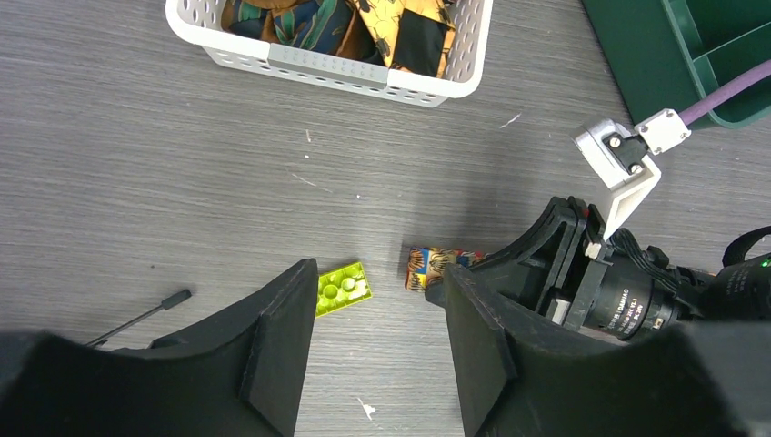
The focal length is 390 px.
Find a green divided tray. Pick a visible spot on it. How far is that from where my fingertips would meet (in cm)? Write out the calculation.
Where the fingertips would meet: at (376, 267), depth ≈ 14.9 cm
Green divided tray: at (344, 286), depth ≈ 33.4 cm
Ahead = object depth − fingertip depth = 33.4 − 14.9 = 18.5 cm
Right of the fingertips ≈ -3.2 cm
Down from the fingertips ≈ 3.8 cm
Distance = √(ahead² + right² + down²) = √(18.5² + (-3.2)² + 3.8²) = 19.2 cm
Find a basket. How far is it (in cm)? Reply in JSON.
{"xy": [236, 52], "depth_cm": 25.1}
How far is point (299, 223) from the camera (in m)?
0.338
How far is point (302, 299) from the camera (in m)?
0.122
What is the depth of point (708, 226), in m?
0.404
